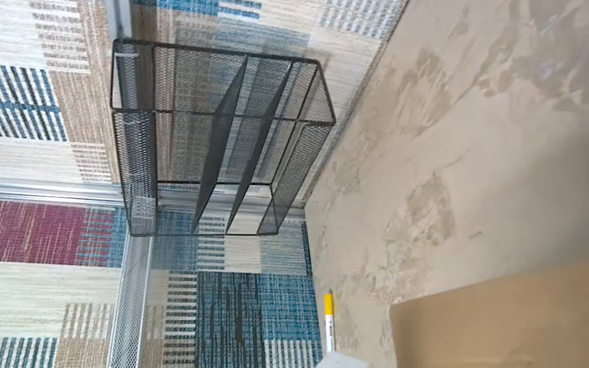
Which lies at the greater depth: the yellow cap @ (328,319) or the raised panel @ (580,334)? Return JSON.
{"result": "yellow cap"}
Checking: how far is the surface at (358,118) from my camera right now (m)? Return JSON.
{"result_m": 0.672}
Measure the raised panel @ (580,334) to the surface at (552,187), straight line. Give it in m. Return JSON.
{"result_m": 0.217}
